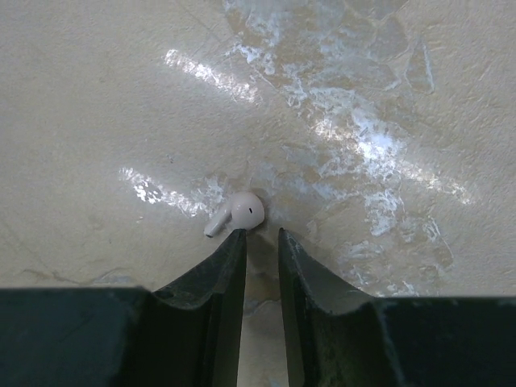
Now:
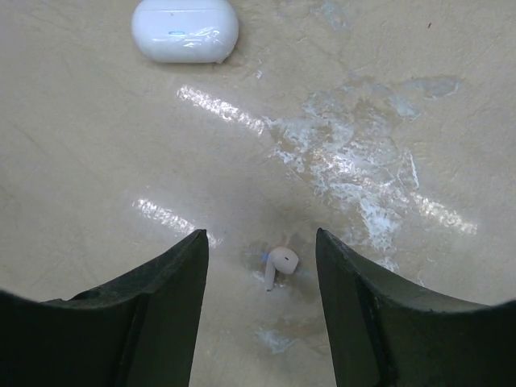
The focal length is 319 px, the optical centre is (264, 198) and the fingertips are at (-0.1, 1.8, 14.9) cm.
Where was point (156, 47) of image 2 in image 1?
out of view
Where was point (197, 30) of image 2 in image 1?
out of view
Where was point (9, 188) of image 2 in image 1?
out of view
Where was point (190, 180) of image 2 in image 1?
[123, 91]
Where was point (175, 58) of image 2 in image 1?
out of view
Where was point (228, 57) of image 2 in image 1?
out of view
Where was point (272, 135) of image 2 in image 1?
[230, 23]
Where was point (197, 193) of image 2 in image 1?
[133, 109]
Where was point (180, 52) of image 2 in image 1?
out of view
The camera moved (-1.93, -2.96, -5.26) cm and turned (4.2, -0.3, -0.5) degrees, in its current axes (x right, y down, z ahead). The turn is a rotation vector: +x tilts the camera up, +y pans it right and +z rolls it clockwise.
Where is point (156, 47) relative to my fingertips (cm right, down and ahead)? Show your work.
In image 1: out of view, so can't triangulate
Depth by eye ~ 19.2 cm
Right of the camera = (x - centre x) * depth / focal length = (156 - 264) * 19.2 / 319 = -6.5 cm
Down from the camera = (y - centre y) * depth / focal length = (47 - 198) * 19.2 / 319 = -9.1 cm
Offset = (right, down, depth) - fingertips = (-6.5, -9.1, 19.2) - (-0.1, 1.8, 14.9) = (-6.4, -10.9, 4.3) cm
Between the fingers? no
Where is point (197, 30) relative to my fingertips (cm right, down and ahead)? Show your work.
In image 1: out of view, so can't triangulate
Depth by eye ~ 18.4 cm
Right of the camera = (x - centre x) * depth / focal length = (197 - 264) * 18.4 / 319 = -3.9 cm
Down from the camera = (y - centre y) * depth / focal length = (30 - 198) * 18.4 / 319 = -9.7 cm
Offset = (right, down, depth) - fingertips = (-3.9, -9.7, 18.4) - (-0.1, 1.8, 14.9) = (-3.8, -11.5, 3.5) cm
Between the fingers? no
